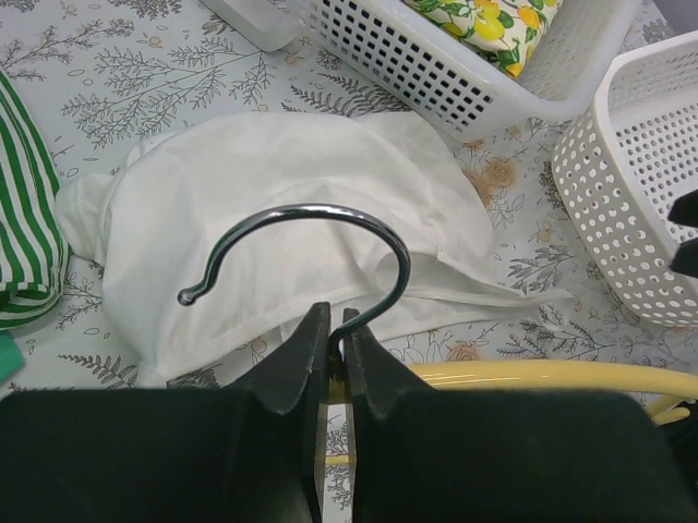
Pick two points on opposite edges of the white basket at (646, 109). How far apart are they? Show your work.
Physical size ≈ 19.6 cm
Opposite edges: (624, 55), (624, 302)
Apparent size = 302 − 55 = 247 px
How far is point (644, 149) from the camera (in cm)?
42.5
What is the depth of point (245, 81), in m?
0.344
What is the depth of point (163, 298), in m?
0.251
